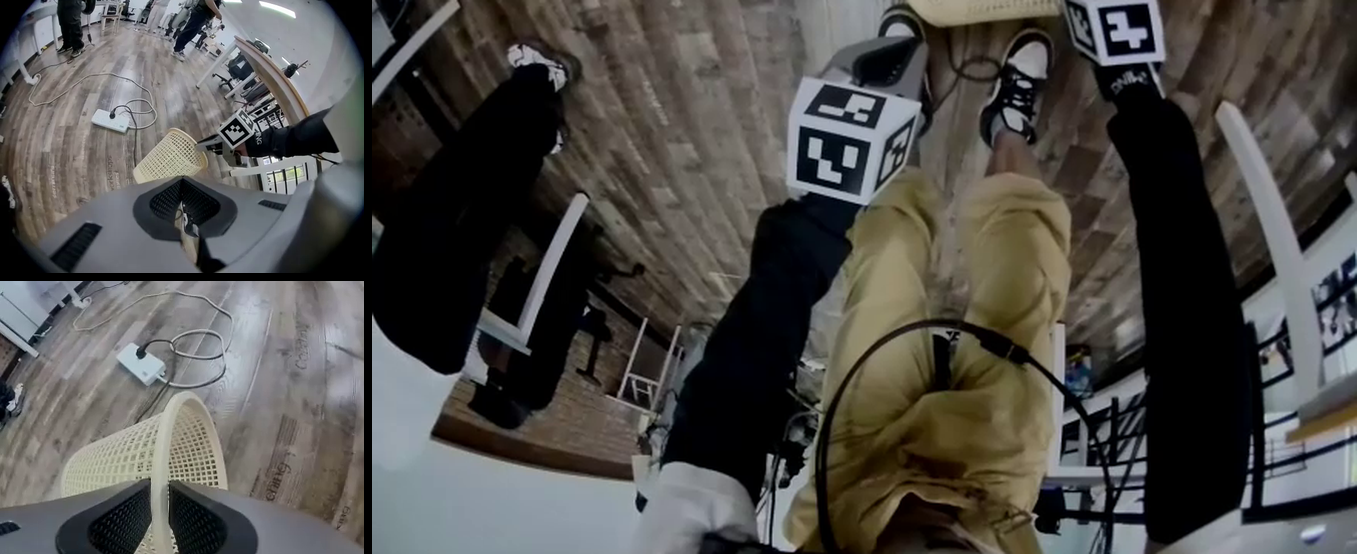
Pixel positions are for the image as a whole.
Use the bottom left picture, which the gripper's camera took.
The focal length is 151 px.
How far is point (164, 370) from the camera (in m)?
0.483
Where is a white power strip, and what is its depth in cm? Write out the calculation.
Pixel: (142, 362)
Edges: (132, 374), (150, 352)
Span in the image = √((150 − 132)² + (374 − 352)²) = 28 px
Physical span ≈ 9.9 cm
Depth = focal length × physical span / span in the image = 151 × 9.9 / 28 = 53.4 cm
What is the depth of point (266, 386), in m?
0.343
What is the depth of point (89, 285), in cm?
161.5
